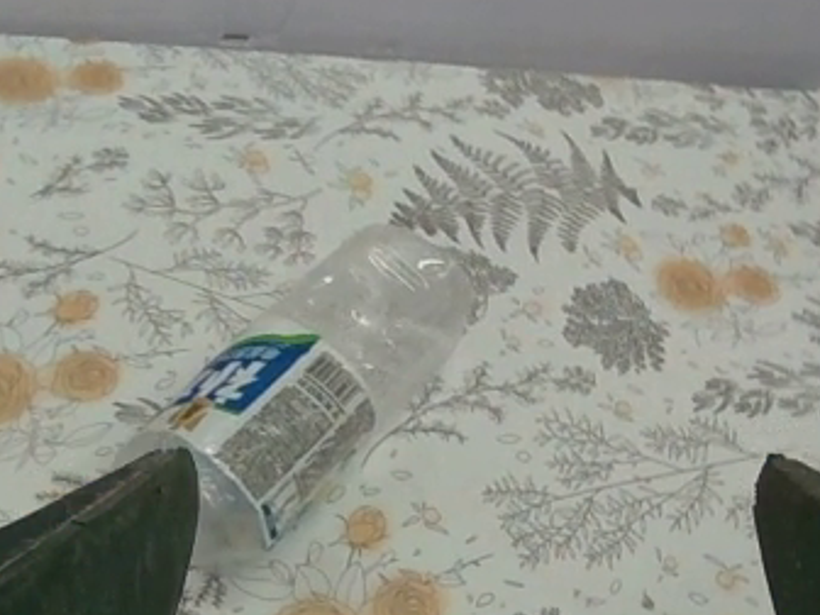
axial distance tip to the bottle at pixel (328, 367): 158 millimeters
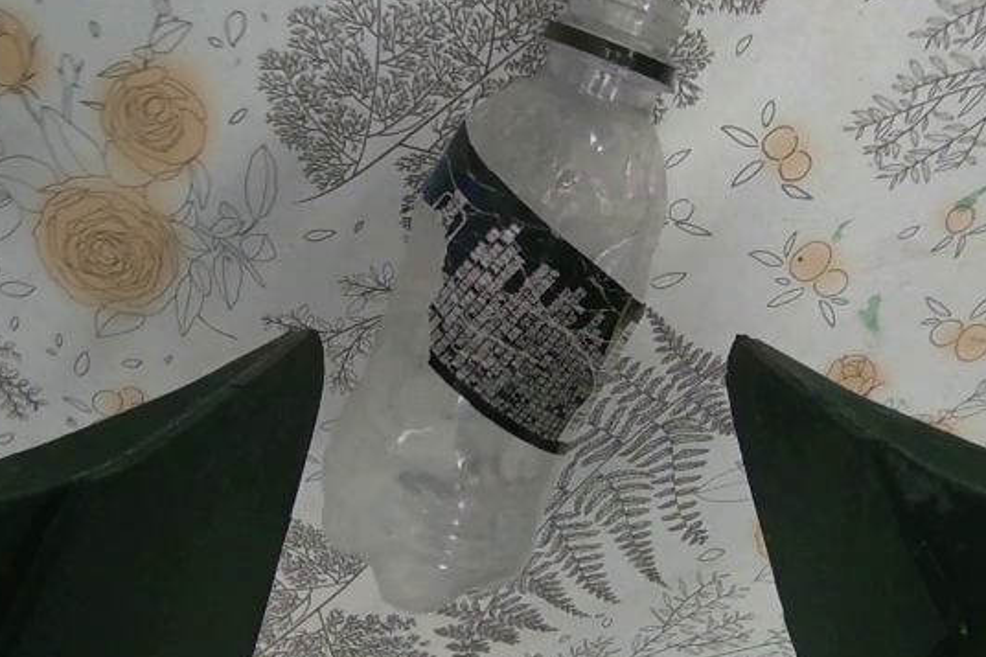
axial distance tip to the bottle: 9 millimeters
